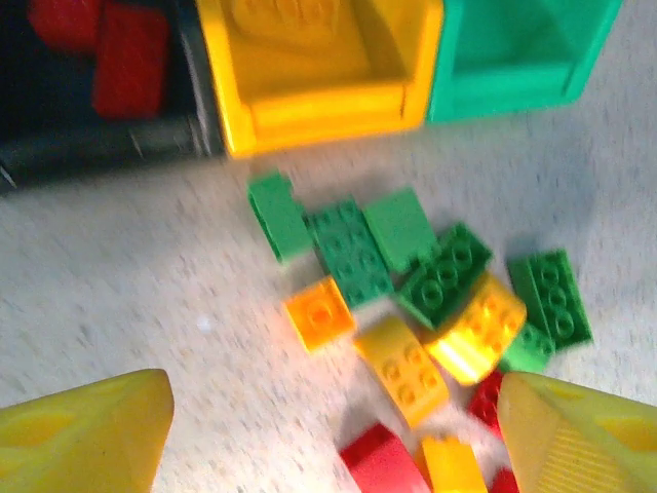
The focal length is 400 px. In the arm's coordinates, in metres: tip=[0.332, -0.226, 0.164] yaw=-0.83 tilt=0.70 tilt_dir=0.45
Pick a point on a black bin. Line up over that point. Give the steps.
Black bin: pixel (92, 154)
Where the gripper would land: (276, 351)
Offset right in the image: about -0.099 m
Offset up in the image: about 0.098 m
Image right, in the arm's axes = (cos(yaw), sin(yaw)) = (cos(-0.83), sin(-0.83)) = (0.675, -0.738)
Image up, in the arm's axes = (-sin(yaw), cos(yaw)) = (0.738, 0.675)
Move = offset right * image right + offset up * image up = -0.099 * (0.675, -0.738) + 0.098 * (0.738, 0.675) = (0.005, 0.139) m
New position = tip + move = (0.332, -0.226) + (0.005, 0.139) = (0.337, -0.087) m
Length of the move = sqrt(0.005^2 + 0.139^2) = 0.139 m
Lined up before the move (within 0.02 m)? 0.139 >= 0.02, so no
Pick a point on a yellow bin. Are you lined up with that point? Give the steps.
Yellow bin: pixel (318, 98)
Where the gripper would land: (276, 351)
Offset right in the image: about 0.014 m
Offset up in the image: about 0.137 m
Image right, in the arm's axes = (cos(yaw), sin(yaw)) = (cos(-0.83), sin(-0.83)) = (0.675, -0.738)
Image up, in the arm's axes = (-sin(yaw), cos(yaw)) = (0.738, 0.675)
Move = offset right * image right + offset up * image up = 0.014 * (0.675, -0.738) + 0.137 * (0.738, 0.675) = (0.111, 0.082) m
New position = tip + move = (0.332, -0.226) + (0.111, 0.082) = (0.443, -0.144) m
Length of the move = sqrt(0.111^2 + 0.082^2) = 0.138 m
Lined up (within 0.02 m)? 0.138 >= 0.02, so no
